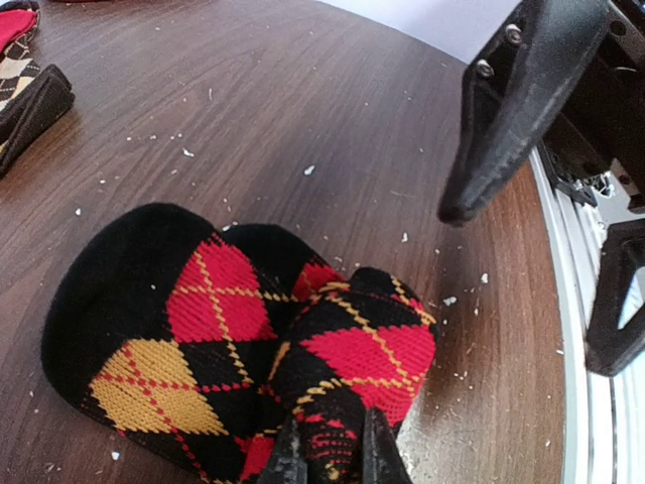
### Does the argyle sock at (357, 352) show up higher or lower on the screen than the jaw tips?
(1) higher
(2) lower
(1)

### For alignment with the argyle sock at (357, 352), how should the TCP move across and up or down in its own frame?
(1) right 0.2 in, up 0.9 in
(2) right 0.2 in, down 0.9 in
(1)

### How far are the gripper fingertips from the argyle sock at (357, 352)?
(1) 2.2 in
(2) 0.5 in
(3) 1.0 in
(3)

